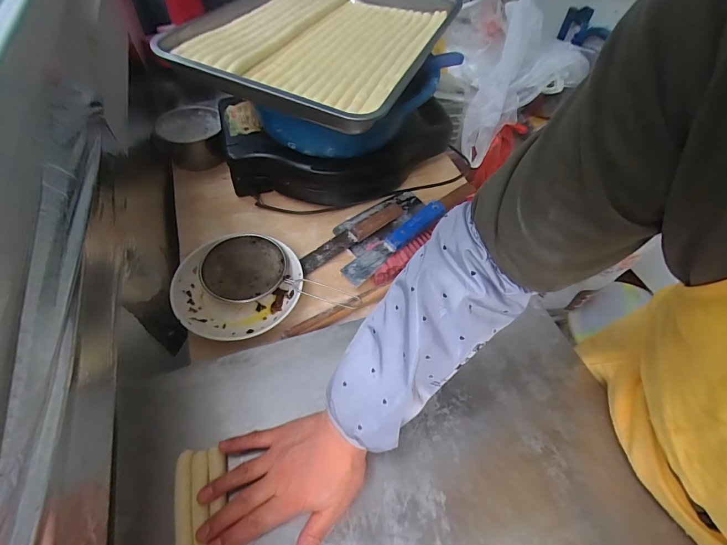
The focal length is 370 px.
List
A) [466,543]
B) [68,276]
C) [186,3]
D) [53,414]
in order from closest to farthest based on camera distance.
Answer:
[53,414] < [68,276] < [466,543] < [186,3]

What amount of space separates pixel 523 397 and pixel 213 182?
0.681 meters

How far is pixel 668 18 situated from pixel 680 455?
1.087 ft

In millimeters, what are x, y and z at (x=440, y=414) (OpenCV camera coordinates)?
(97, 181, 468)

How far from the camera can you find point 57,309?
27.5cm

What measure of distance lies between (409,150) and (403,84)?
0.197m

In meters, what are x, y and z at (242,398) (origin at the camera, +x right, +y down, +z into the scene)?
(-0.151, 0.157, 0.456)

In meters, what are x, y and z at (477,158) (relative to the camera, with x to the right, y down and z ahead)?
(0.326, -0.326, 1.051)

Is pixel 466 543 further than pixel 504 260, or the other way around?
pixel 466 543

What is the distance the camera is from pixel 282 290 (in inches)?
23.51

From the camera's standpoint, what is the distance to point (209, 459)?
0.401 meters

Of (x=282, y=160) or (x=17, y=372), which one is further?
(x=282, y=160)

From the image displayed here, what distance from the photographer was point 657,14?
0.593 ft

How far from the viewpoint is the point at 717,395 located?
0.807ft

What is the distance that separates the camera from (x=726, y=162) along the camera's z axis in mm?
172

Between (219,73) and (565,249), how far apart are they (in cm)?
44.4

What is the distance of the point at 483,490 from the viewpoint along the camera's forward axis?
418 mm

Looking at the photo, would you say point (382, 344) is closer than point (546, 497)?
Yes

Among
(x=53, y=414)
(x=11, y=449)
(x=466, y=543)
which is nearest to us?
(x=11, y=449)

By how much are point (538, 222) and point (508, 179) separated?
46 mm

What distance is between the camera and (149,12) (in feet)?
2.800

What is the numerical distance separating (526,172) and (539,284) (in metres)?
0.096

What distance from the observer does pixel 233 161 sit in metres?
0.649
